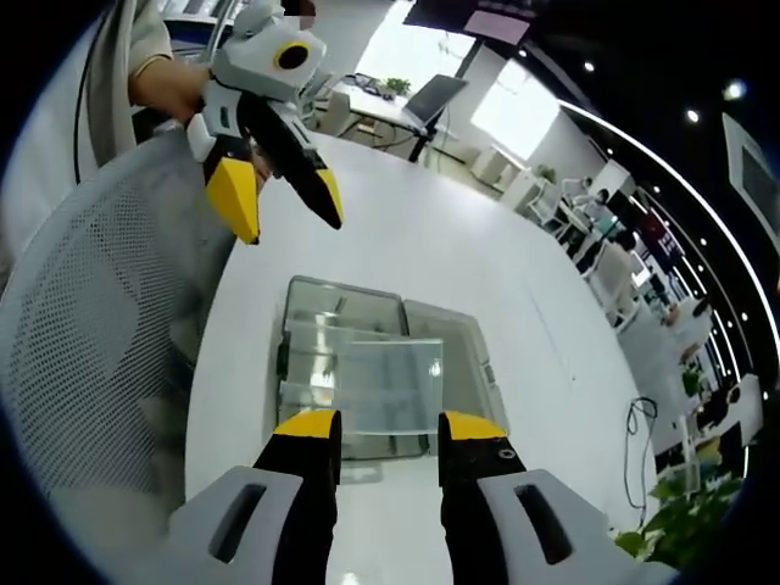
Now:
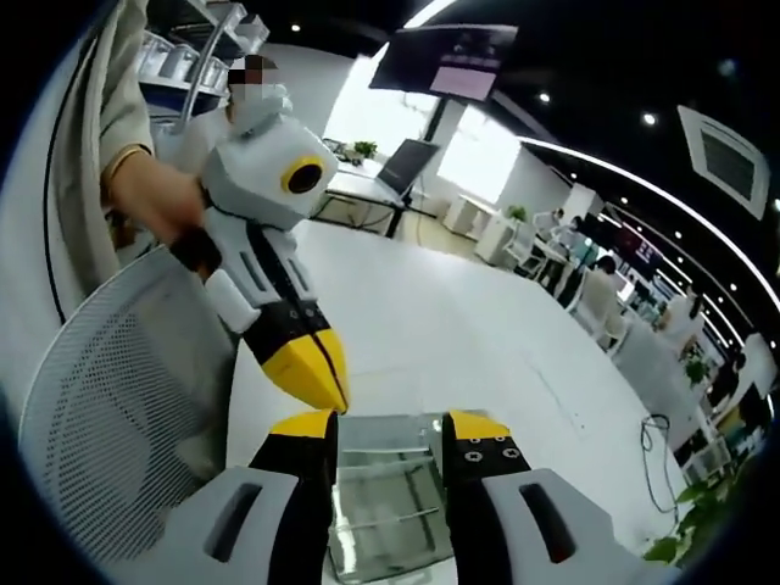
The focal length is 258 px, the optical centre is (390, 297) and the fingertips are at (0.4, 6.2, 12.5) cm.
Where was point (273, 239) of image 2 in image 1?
[277, 110]
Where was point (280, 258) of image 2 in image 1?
[286, 122]
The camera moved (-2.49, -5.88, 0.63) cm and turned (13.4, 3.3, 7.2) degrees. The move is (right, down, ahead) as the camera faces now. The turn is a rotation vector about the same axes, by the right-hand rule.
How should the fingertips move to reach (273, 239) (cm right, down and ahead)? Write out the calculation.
In image 1: (277, 110)
Lens distortion: too large to triangulate
Depth ≈ 15.7 cm
Right of the camera ≈ -7.8 cm
Down from the camera ≈ -3.9 cm
From the fingertips = (right, down, depth) - fingertips = (-7.8, -3.9, 15.7) - (0.4, 6.2, 12.5) = (-8.2, -10.1, 3.2) cm
Between the fingers? no
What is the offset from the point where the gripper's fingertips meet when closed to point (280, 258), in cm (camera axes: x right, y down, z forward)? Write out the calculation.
In image 1: (286, 122)
Lens distortion: too large to triangulate
Depth ≈ 15.4 cm
Right of the camera ≈ -7.1 cm
Down from the camera ≈ -2.5 cm
From the fingertips = (right, down, depth) - fingertips = (-7.1, -2.5, 15.4) - (0.4, 6.2, 12.5) = (-7.5, -8.7, 2.9) cm
Between the fingers? no
